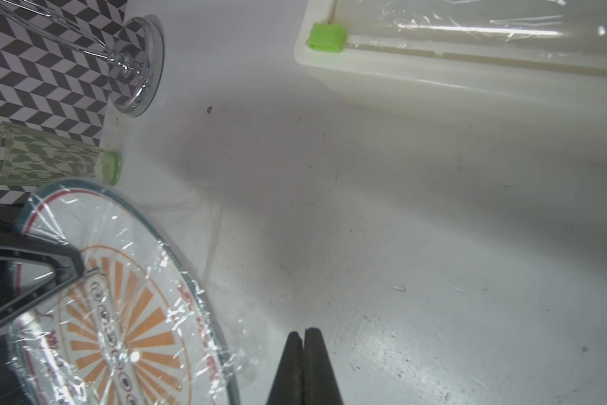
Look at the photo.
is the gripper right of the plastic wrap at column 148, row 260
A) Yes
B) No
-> A)
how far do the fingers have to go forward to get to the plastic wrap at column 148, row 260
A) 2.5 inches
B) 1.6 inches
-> B)
